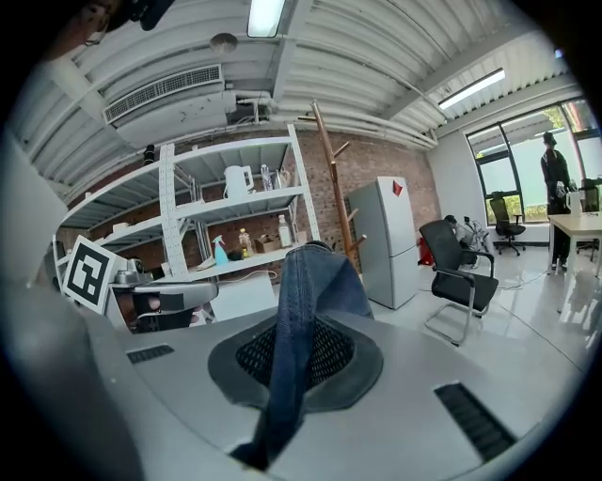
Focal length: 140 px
[request] Compute the depth of the surface at [273, 116] in camera coordinates. In cm, please. Use a full sentence.
[reply] In camera coordinates, the surface at [273, 116] has a depth of 131.5 cm.
[request] Compute the depth of the surface at [176, 228] in camera coordinates. In cm, please. Use a full sentence.
[reply] In camera coordinates, the surface at [176, 228] has a depth of 75.4 cm.
[request] Compute the depth of the surface at [409, 154] in camera coordinates. In cm, please. Use a full sentence.
[reply] In camera coordinates, the surface at [409, 154] has a depth of 236.6 cm.
[request] Compute the depth of the surface at [279, 107] in camera coordinates. In cm, please. Use a full sentence.
[reply] In camera coordinates, the surface at [279, 107] has a depth of 117.8 cm.
[request] Compute the depth of the surface at [274, 146] in camera coordinates. In cm, please. Use a full sentence.
[reply] In camera coordinates, the surface at [274, 146] has a depth of 101.7 cm.
[request] Compute the depth of the surface at [200, 203] in camera coordinates. In cm, please. Use a full sentence.
[reply] In camera coordinates, the surface at [200, 203] has a depth of 81.6 cm.
